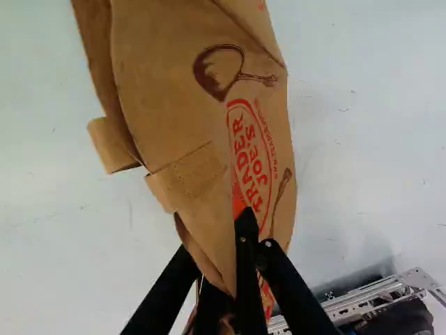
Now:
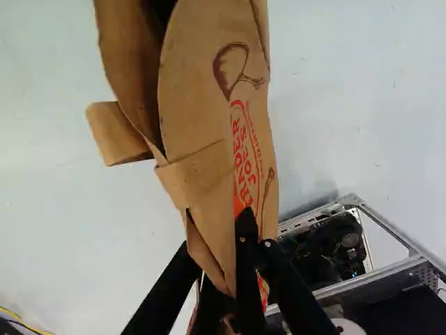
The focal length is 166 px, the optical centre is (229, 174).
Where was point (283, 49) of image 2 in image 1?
[328, 81]
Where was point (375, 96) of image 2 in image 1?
out of view
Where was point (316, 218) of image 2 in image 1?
[370, 303]
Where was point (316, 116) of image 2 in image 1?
[370, 166]
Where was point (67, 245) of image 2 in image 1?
[47, 309]
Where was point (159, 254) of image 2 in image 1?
hidden
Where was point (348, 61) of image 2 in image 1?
[415, 95]
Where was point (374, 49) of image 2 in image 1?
out of view
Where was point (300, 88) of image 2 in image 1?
[349, 131]
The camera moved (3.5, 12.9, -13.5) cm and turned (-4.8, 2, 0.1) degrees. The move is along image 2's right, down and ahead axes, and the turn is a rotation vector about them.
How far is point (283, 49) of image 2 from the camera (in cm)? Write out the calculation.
In image 1: (328, 81)
Lens distortion: small
Corrected for the turn = (328, 81) rotated by (4.8, -2, -0.1) degrees = (325, 64)
Parallax in x = 325 - 283 = 42 px
Pixels from centre = 325 - 229 = 96 px
Depth = (focal length · move right - pixels from centre · move ahead) / parallax = (166 · 3.5 - 96 · (-13.5)) / 42 = (581 - (-1296)) / 42 = 1877 / 42 = 44.7 cm
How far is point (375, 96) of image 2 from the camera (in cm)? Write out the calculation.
In image 1: out of view, so can't triangulate
Depth ≈ 49.4 cm
